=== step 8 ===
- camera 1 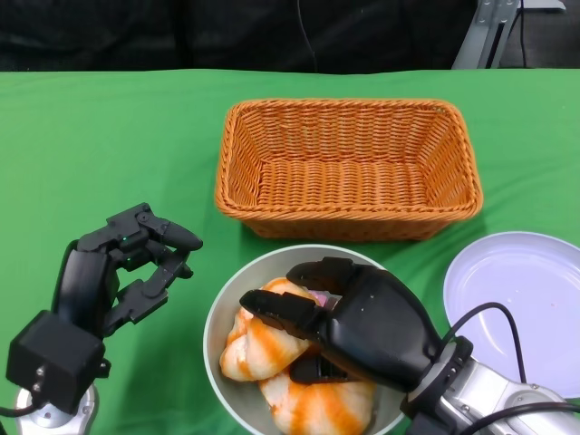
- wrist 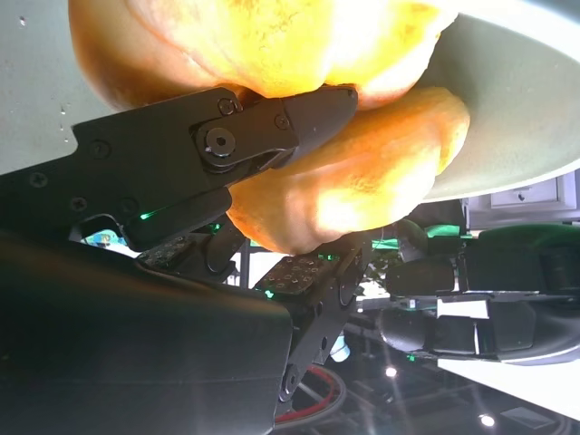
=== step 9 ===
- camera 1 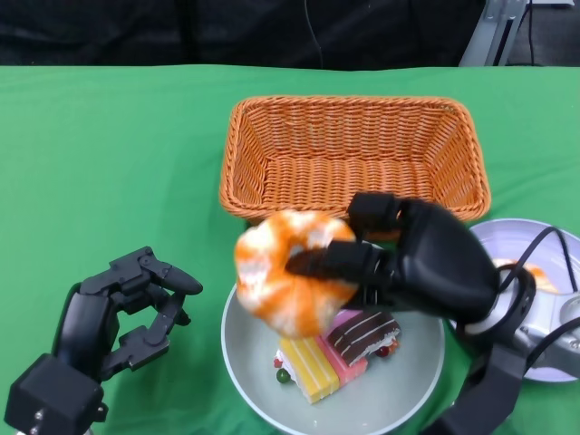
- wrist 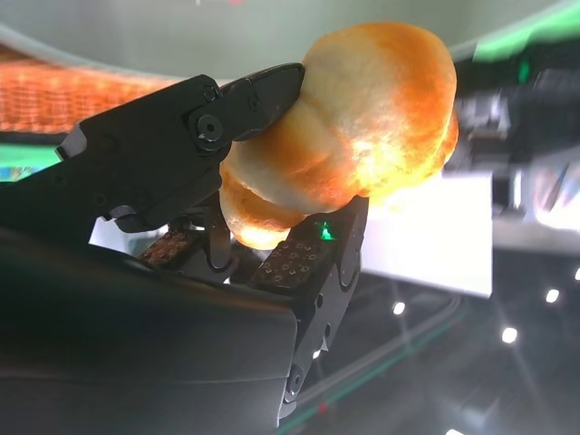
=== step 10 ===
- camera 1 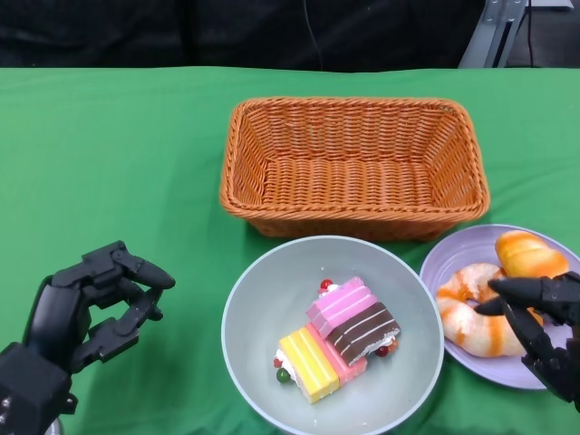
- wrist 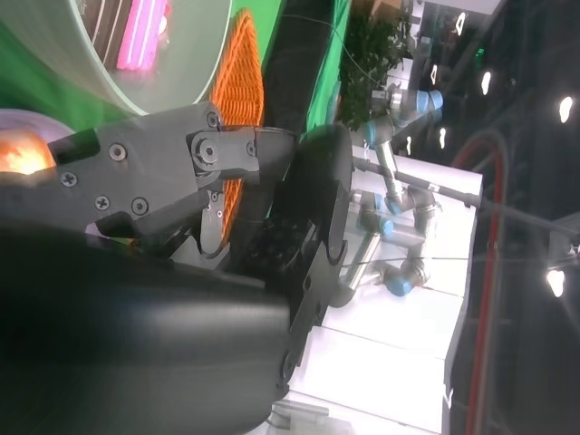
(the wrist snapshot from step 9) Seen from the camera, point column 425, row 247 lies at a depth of 258 centimetres.
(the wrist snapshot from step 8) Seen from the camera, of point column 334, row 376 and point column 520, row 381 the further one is point column 334, row 376.
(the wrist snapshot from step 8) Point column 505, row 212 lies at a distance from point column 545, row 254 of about 252 centimetres.
